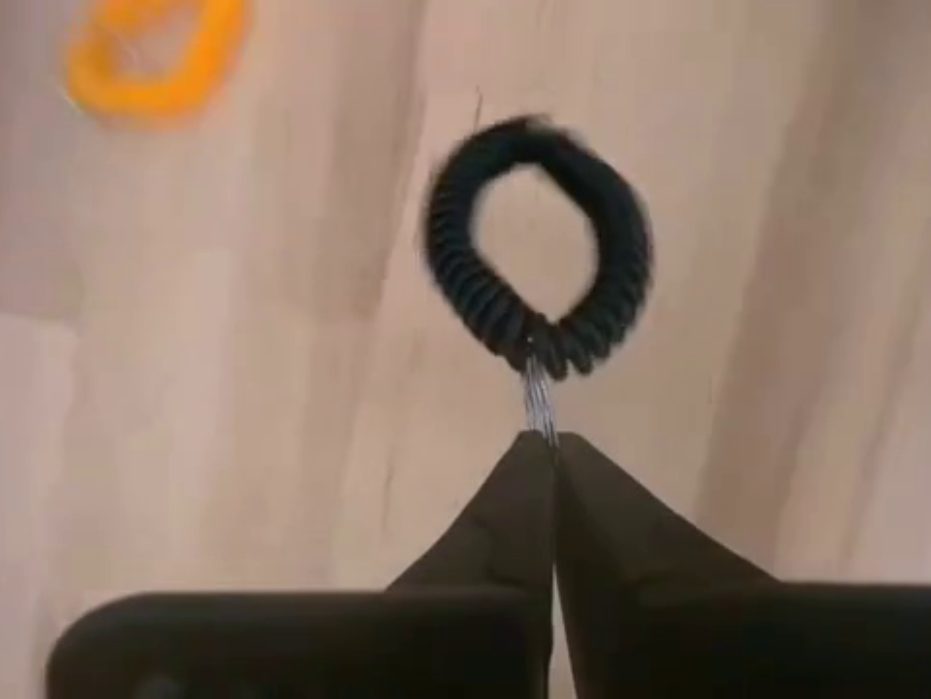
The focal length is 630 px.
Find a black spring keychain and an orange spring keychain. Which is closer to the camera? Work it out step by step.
Black spring keychain: at (544, 346), depth ≈ 12.6 cm
Orange spring keychain: at (121, 96), depth ≈ 18.5 cm
Depths: 12.6 < 18.5
Answer: black spring keychain
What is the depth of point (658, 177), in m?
0.184
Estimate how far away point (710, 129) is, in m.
0.183
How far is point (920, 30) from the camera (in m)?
0.179
